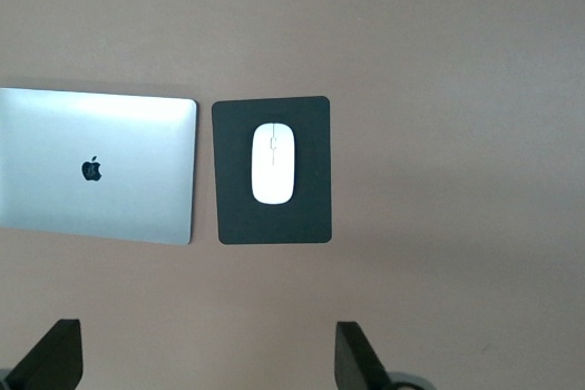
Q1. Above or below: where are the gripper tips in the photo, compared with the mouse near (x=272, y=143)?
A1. The gripper tips appear below the mouse near (x=272, y=143) in the photo.

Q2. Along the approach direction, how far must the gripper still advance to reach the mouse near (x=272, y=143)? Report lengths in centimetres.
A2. 43.6 cm ahead.

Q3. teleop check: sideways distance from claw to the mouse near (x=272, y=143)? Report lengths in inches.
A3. 2.4 in right or so.

